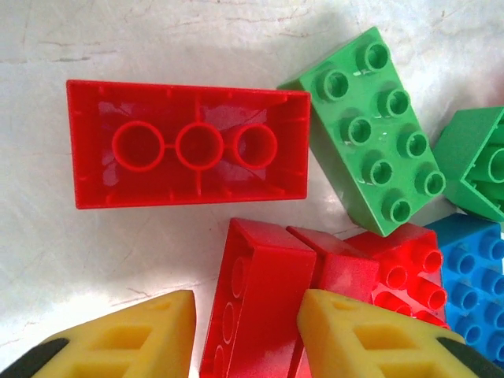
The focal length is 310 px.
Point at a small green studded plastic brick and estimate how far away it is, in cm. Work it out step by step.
Location: (368, 142)
Opposite edges: (328, 57), (410, 215)
Size in pixels = sqrt((410 - 328)**2 + (215 - 57)**2) = 178 px
Actual size ~ 6.0 cm
Distance = focal length * actual size / size in pixels = 310 * 6.0 / 178 = 10.4 cm
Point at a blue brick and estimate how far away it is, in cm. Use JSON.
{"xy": [471, 244], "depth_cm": 12.2}
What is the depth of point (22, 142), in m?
0.09
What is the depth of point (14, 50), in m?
0.09
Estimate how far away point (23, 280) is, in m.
0.10
